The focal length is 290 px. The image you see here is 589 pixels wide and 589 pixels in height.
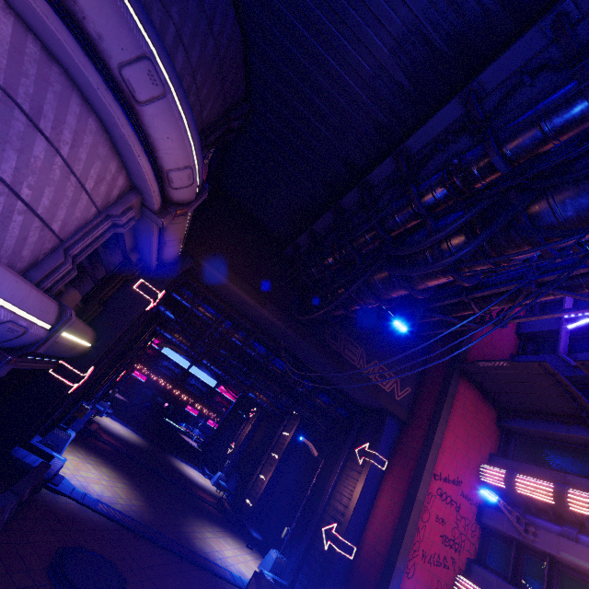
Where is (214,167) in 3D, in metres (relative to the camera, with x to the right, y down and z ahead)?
(-3.24, -5.18, 11.97)

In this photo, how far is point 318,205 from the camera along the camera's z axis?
1146 cm

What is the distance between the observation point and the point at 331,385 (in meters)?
17.2

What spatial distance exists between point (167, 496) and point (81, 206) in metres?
16.3

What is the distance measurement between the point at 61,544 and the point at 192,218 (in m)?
11.4

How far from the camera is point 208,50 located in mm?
7117

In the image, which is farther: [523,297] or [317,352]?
[317,352]

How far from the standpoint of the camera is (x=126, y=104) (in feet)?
18.2

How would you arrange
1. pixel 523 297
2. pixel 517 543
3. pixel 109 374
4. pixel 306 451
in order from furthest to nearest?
pixel 306 451, pixel 109 374, pixel 517 543, pixel 523 297

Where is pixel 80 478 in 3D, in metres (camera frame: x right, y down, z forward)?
(-8.60, 7.38, 11.84)

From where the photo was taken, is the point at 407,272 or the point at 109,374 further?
the point at 109,374

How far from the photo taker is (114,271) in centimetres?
1080

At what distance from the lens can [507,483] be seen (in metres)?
13.1

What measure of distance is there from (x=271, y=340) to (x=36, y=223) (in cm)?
1197

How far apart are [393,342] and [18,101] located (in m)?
16.6

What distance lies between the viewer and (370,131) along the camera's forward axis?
324 inches

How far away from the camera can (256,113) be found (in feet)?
31.9

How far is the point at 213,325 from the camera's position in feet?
52.9

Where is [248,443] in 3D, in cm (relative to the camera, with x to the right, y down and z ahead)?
(-449, 1436, 2845)

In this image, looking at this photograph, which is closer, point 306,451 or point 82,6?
point 82,6

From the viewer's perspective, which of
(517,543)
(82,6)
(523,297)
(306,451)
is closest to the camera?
(82,6)

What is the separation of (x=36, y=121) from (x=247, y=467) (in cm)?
2757

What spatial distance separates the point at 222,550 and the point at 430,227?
54.6 ft
